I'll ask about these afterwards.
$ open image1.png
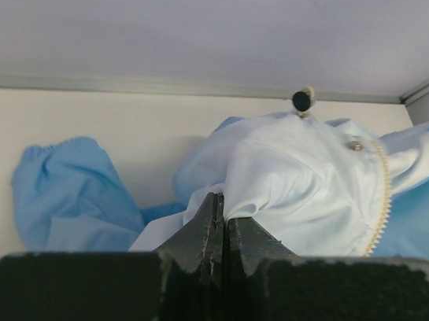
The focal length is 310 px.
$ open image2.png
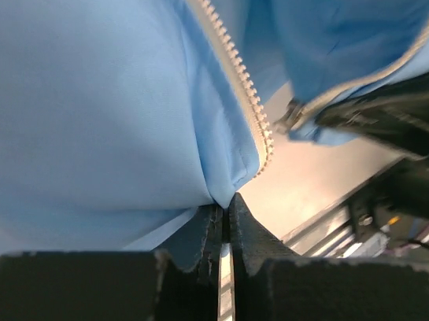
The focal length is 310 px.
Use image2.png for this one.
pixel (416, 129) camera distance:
18 cm
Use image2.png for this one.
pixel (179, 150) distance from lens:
13 cm
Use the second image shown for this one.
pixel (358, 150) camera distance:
38 cm
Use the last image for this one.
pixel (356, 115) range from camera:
17 cm
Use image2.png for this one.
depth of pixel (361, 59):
16 cm
